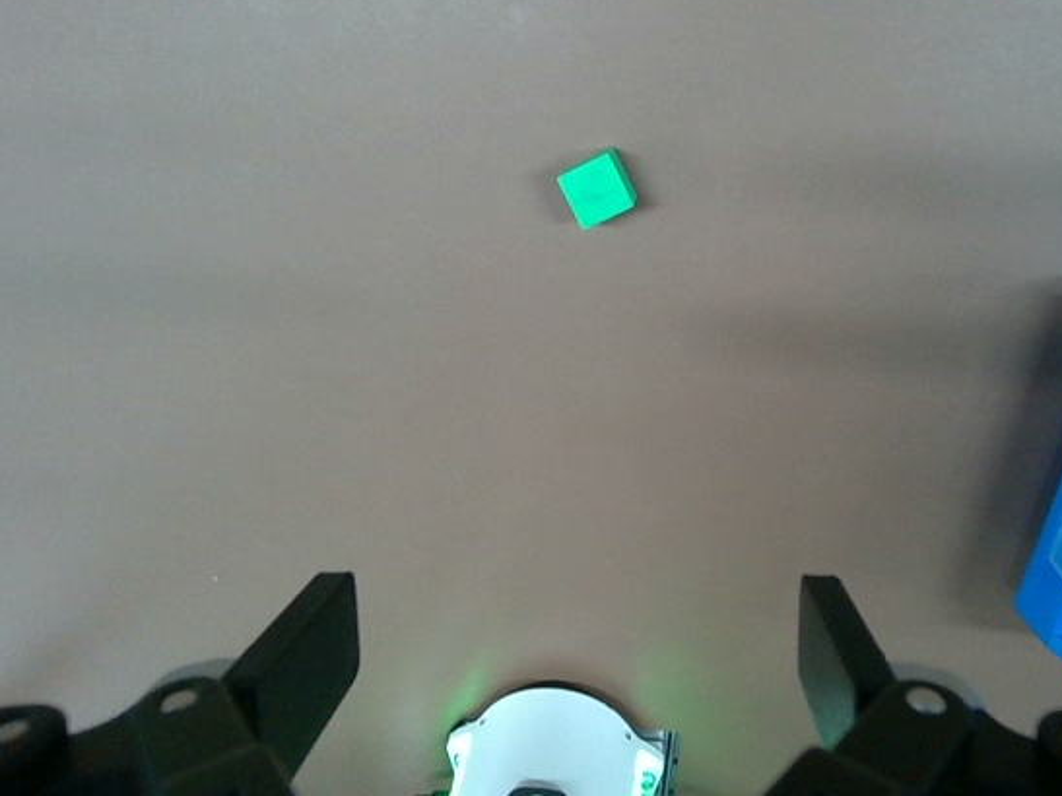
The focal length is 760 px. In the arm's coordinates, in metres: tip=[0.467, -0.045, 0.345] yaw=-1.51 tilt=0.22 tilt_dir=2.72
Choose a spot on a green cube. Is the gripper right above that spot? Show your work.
Green cube: at (597, 189)
Where the gripper would land: (662, 290)
Error right in the image ≈ -0.037 m
Error up in the image ≈ 0.066 m
Image right, in the arm's axes = (cos(yaw), sin(yaw)) = (cos(-1.51), sin(-1.51)) = (0.061, -0.998)
Image up, in the arm's axes = (-sin(yaw), cos(yaw)) = (0.998, 0.061)
Move = error right × image right + error up × image up = -0.037 × (0.061, -0.998) + 0.066 × (0.998, 0.061) = (0.064, 0.041) m
Target = tip + move = (0.467, -0.045) + (0.064, 0.041) = (0.531, -0.004) m
Length of the move = √(0.064² + 0.041²) = 0.076 m
Lined up (within 0.02 m)? 0.076 ≥ 0.02, so no
